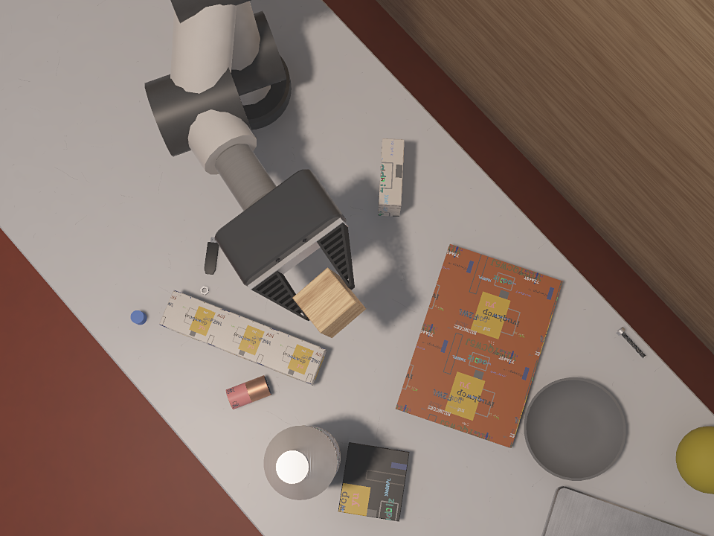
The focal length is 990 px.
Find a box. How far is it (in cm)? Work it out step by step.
Location: (391, 177)
Edge pixels: (389, 216), (393, 139)
Apparent size = √((393 − 389)² + (216 − 139)²) = 77 px
Actual size ≈ 9.6 cm
Depth = focal length × actual size / apparent size = 990 × 9.6 / 77 = 123.4 cm
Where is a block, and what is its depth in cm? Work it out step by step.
Location: (329, 303)
Edge pixels: (311, 282), (346, 324)
Apparent size = √((346 − 311)² + (324 − 282)²) = 55 px
Actual size ≈ 5.6 cm
Depth = focal length × actual size / apparent size = 990 × 5.6 / 55 = 100.8 cm
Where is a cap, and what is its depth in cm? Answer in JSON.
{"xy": [138, 317], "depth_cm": 121.8}
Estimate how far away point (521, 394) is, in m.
1.200
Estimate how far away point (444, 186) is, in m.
1.261
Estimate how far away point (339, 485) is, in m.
1.202
